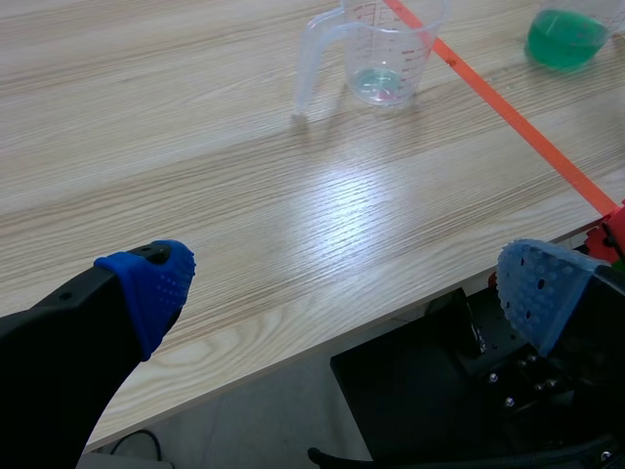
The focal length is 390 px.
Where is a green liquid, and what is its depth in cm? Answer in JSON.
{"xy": [564, 38], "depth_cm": 39.8}
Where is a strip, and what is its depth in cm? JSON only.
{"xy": [554, 156], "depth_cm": 35.3}
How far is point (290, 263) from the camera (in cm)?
29.2
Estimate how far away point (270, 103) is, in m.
0.39
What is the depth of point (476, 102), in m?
0.39
